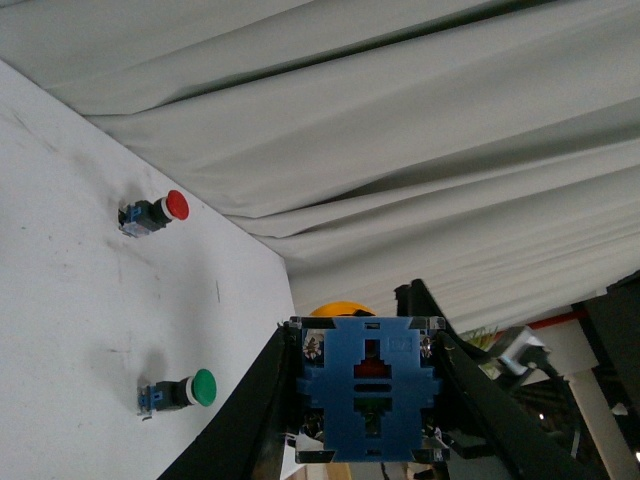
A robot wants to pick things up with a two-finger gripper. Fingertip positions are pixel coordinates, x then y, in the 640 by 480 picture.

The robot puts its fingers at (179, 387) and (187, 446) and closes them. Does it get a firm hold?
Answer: No

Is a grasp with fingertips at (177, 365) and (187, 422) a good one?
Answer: Yes

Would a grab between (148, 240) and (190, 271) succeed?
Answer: No

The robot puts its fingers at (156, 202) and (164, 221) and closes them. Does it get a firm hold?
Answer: No

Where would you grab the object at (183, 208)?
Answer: [[149, 189], [170, 234]]

